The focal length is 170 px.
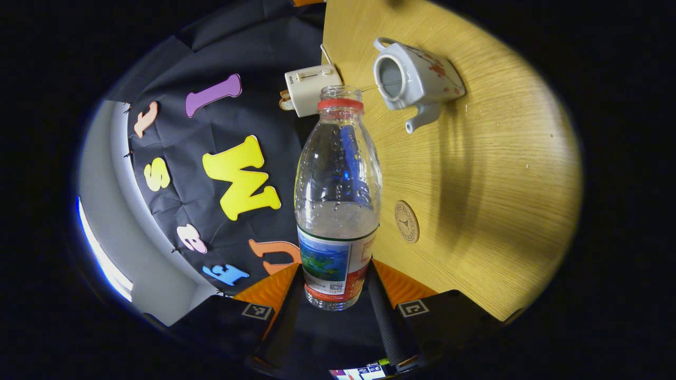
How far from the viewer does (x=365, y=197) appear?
99 millimetres

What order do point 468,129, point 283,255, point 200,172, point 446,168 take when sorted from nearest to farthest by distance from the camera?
point 468,129 → point 446,168 → point 200,172 → point 283,255

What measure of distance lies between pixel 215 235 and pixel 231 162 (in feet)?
1.466

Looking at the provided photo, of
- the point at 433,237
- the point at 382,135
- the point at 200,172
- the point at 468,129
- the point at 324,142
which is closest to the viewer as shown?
the point at 324,142

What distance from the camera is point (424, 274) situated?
0.313 meters

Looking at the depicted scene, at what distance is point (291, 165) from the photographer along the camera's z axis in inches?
23.89

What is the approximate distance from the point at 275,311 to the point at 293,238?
26.29 inches

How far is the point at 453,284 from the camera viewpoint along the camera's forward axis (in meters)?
0.207

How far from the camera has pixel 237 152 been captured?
1.859 ft

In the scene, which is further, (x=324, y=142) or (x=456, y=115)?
(x=456, y=115)

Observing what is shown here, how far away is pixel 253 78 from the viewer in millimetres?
475

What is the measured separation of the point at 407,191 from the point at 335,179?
27.0 cm

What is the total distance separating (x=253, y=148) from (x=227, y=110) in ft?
0.786

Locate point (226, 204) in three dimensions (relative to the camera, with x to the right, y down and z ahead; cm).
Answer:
(-48.3, 5.5, 61.9)

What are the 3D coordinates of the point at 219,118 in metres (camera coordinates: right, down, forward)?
(-0.489, -0.354, 0.509)

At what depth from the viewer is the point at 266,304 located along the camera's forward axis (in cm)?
7.4

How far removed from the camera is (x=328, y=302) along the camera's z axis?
4.61 inches

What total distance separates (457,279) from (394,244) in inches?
11.39

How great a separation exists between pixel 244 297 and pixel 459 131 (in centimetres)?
26.1

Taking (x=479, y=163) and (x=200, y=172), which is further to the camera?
(x=200, y=172)

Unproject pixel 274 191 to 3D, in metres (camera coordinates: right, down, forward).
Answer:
(-0.246, -0.009, 0.627)

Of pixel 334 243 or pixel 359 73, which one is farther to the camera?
pixel 359 73

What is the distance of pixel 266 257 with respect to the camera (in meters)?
0.733
